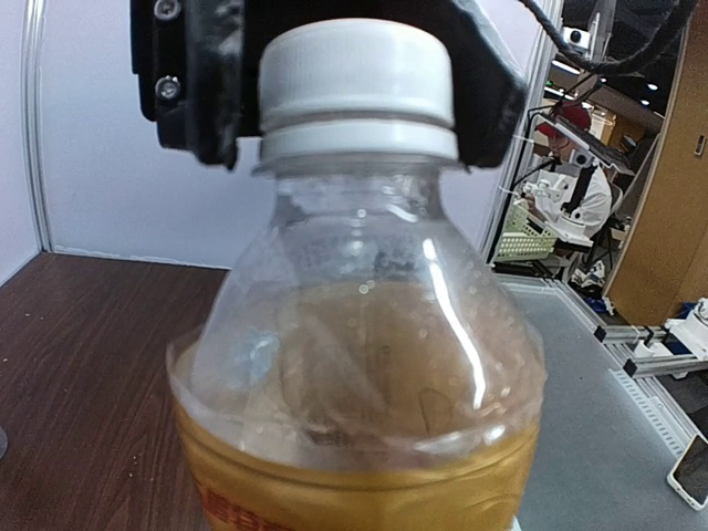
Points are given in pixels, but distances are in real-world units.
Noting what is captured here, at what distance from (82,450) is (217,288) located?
0.38m

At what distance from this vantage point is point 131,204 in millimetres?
651

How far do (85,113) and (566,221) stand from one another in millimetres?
1418

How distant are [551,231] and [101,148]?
119.3 cm

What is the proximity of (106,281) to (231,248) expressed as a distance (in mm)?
261

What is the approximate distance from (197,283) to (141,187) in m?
0.24

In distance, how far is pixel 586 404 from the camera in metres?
0.49

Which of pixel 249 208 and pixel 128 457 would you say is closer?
pixel 128 457

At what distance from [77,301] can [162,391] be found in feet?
0.91

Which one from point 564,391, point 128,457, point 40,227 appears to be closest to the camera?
point 128,457

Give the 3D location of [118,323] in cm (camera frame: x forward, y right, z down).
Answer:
(48.7, -37.8, 7.2)

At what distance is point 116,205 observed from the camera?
647mm

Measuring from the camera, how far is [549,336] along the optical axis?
0.66 meters

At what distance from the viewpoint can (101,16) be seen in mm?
462

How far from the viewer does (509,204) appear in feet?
2.39

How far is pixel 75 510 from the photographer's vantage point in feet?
0.77

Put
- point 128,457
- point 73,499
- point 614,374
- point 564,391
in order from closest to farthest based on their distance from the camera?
1. point 73,499
2. point 128,457
3. point 564,391
4. point 614,374

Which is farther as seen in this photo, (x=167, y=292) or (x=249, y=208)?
(x=249, y=208)

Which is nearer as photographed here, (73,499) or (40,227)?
(73,499)

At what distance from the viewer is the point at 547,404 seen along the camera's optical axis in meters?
0.49

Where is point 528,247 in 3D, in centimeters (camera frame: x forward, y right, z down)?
(99.4, 47.3, -8.5)

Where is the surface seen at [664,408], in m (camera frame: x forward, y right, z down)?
(0.495, 0.548, 0.240)

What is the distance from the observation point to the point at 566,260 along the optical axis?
1.15 meters
